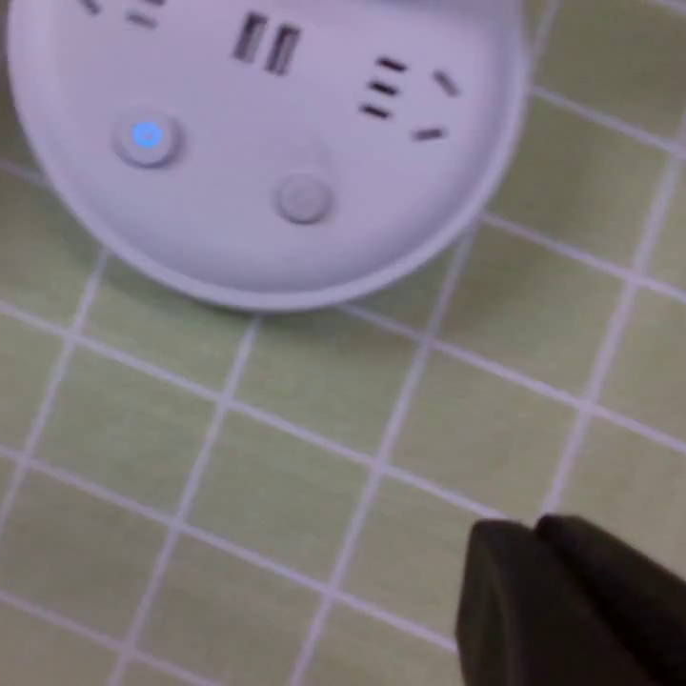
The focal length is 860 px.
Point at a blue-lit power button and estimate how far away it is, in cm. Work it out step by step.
Position in the image: (149, 131)
Edge pixels: (114, 138), (181, 138)
Size in pixels = 181 - 114 = 67 px
Real size: about 1.7 cm
Distance = focal length * real size / size in pixels = 860 * 1.7 / 67 = 21.8 cm
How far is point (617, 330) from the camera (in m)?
0.25
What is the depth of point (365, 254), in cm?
21.9
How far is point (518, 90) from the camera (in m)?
0.22
